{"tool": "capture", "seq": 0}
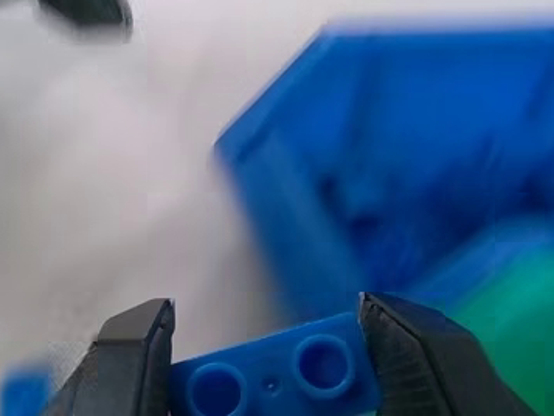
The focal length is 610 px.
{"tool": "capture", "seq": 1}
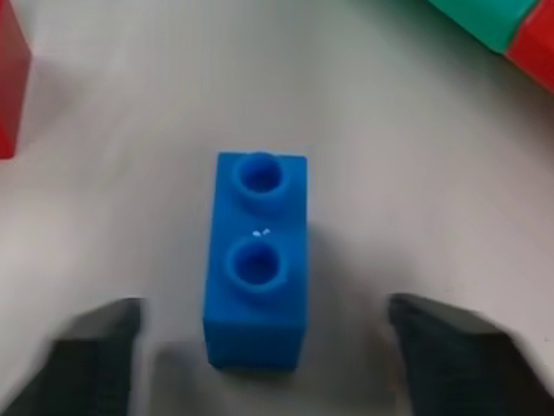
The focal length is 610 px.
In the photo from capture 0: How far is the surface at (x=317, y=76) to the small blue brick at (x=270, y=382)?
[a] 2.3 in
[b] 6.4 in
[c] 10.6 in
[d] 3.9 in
b
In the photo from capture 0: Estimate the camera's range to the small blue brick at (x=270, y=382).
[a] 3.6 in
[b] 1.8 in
a
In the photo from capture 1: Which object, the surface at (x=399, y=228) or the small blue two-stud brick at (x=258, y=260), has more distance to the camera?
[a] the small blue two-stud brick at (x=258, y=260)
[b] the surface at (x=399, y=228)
b
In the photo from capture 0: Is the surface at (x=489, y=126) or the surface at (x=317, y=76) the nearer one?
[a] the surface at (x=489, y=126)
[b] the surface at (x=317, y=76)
b
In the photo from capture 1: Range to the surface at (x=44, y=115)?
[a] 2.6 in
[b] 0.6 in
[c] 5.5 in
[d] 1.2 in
c
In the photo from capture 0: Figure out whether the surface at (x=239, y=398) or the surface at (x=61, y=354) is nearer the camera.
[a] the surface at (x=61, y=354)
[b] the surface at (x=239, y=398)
b
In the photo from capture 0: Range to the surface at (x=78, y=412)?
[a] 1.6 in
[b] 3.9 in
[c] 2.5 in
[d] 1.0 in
c
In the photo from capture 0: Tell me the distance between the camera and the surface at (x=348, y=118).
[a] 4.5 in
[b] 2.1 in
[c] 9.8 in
c
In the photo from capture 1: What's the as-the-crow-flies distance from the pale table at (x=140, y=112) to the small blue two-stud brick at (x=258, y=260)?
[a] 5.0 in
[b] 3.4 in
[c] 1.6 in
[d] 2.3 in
d
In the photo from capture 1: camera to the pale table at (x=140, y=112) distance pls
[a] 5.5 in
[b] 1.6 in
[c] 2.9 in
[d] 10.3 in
a
